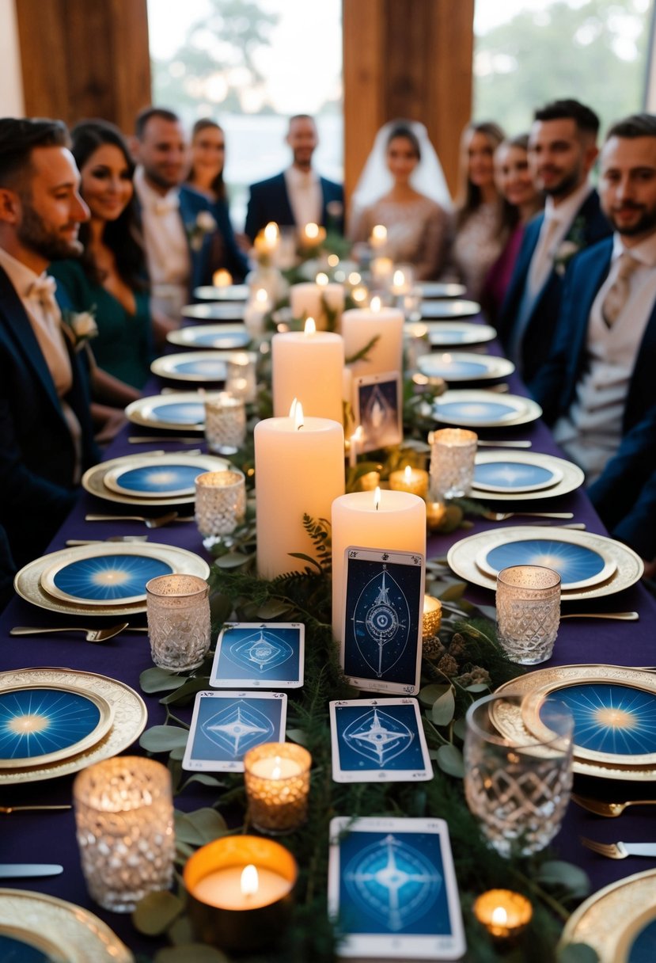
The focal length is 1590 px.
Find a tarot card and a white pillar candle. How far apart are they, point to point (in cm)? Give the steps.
Tarot card: pixel (383, 619), depth ≈ 129.1 cm
White pillar candle: pixel (294, 486), depth ≈ 143.8 cm
Difference across the image ≈ 13.1 cm
Depth difference = 143.8 - 129.1 = 14.7 cm
Straight-line distance = √(difference across the image² + depth difference²) = √(13.1² + 14.7²) = 19.7 cm
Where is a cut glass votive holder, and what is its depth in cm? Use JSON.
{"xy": [125, 829], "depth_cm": 104.2}
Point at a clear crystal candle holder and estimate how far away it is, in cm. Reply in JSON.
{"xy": [517, 771], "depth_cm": 107.2}
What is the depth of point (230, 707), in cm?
127.2
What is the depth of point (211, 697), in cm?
128.5
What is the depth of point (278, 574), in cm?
147.0
